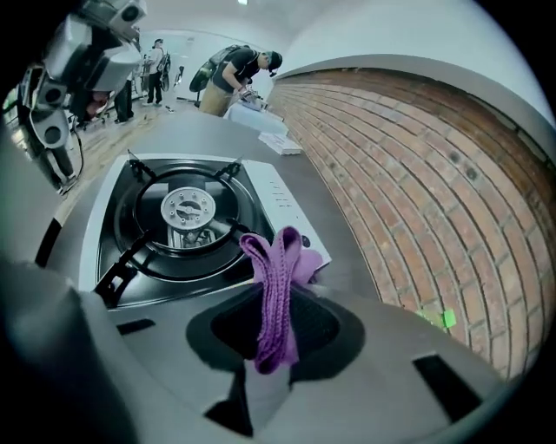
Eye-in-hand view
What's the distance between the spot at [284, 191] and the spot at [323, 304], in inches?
9
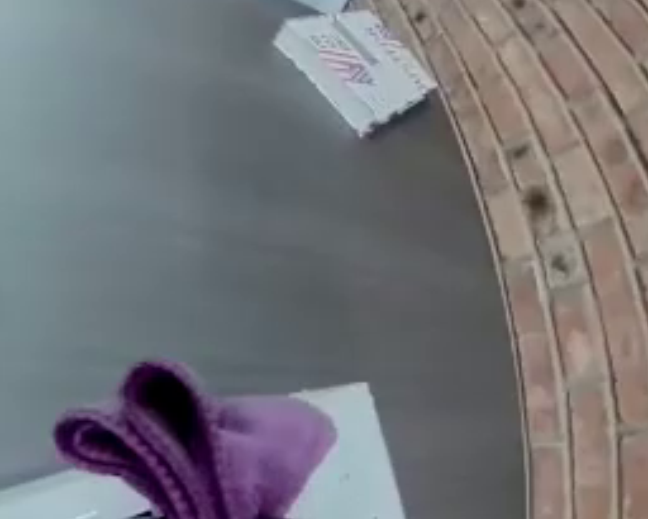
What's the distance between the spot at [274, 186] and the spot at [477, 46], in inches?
22
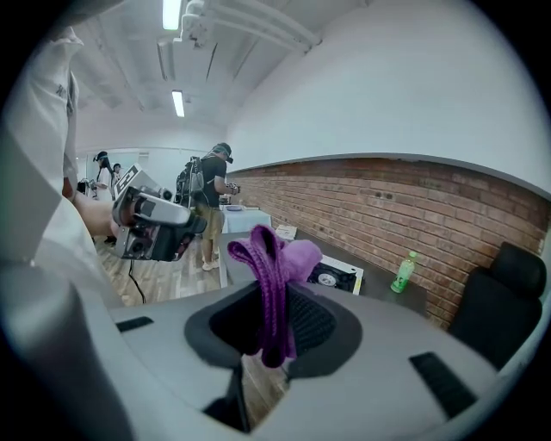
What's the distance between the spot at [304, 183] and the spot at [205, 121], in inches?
169
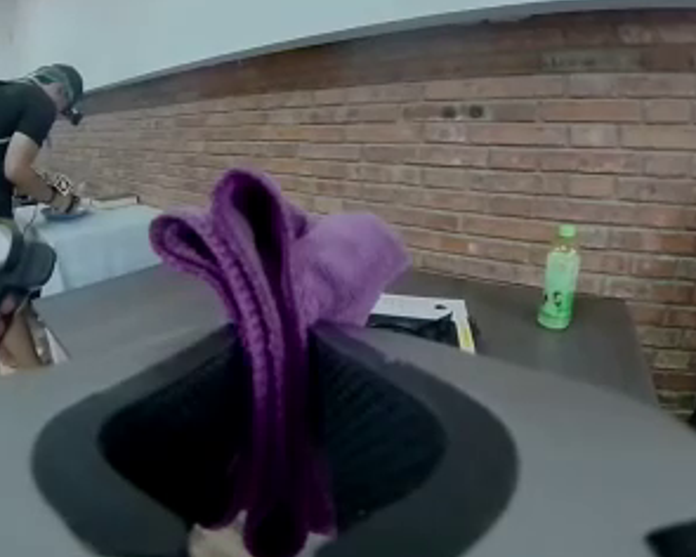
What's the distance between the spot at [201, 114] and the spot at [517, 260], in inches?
51
